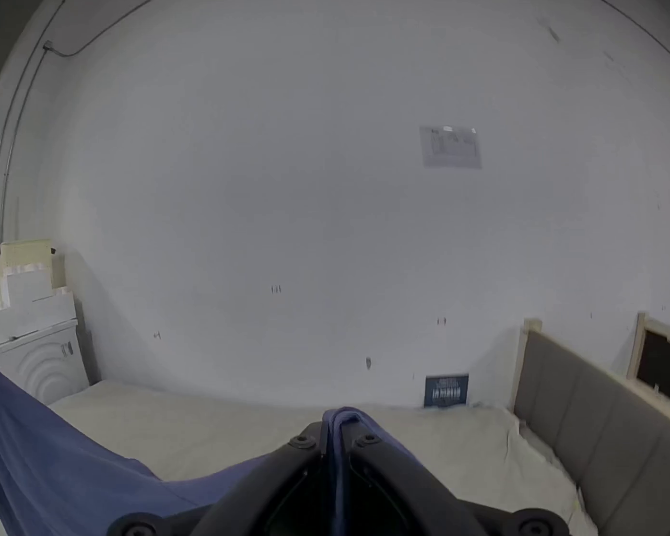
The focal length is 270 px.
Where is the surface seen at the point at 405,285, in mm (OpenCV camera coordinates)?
(249, 57, 935)

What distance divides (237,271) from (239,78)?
85.6 centimetres

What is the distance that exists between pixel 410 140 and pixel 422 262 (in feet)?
1.47

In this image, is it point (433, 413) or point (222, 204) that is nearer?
point (433, 413)

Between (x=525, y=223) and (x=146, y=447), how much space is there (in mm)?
1553

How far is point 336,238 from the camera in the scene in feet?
3.15

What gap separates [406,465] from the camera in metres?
0.06

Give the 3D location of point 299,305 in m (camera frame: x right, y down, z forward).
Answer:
(-0.133, 0.137, 0.988)

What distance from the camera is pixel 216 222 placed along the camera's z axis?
1020mm

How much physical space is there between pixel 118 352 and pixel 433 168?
5.753 feet

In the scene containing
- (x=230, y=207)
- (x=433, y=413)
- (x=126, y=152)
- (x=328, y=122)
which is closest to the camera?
(x=433, y=413)

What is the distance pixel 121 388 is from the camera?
0.99 meters

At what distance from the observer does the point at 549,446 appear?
19.53 inches

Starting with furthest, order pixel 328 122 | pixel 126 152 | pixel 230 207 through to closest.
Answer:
1. pixel 126 152
2. pixel 230 207
3. pixel 328 122

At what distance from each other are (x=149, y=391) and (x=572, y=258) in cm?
196.9

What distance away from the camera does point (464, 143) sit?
0.88 meters

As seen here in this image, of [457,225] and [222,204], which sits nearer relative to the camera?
[457,225]

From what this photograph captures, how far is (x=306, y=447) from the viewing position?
0.07 metres

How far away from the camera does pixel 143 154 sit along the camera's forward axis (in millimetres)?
1060

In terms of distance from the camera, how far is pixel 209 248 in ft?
3.38

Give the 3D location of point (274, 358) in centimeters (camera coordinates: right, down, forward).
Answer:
(-24.1, 35.2, 100.8)

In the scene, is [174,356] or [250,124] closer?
[250,124]

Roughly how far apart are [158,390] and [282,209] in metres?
1.05
